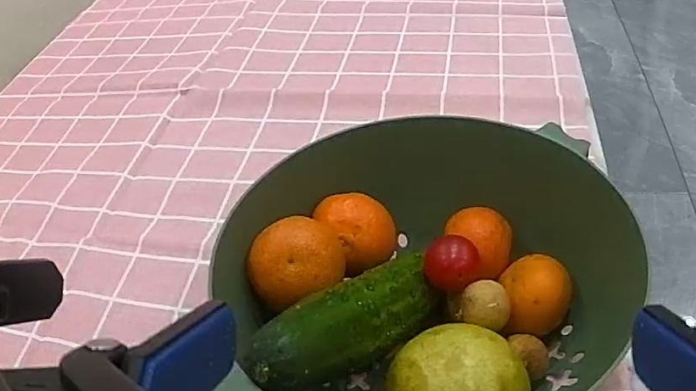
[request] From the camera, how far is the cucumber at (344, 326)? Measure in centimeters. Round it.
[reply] 26 cm
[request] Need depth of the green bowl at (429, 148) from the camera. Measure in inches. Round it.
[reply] 14 in
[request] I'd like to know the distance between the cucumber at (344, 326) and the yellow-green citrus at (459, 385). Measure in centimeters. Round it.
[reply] 6 cm
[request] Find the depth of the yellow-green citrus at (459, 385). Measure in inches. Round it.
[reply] 9 in
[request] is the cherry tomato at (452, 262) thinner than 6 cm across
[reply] yes
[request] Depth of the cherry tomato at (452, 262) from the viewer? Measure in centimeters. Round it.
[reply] 31 cm
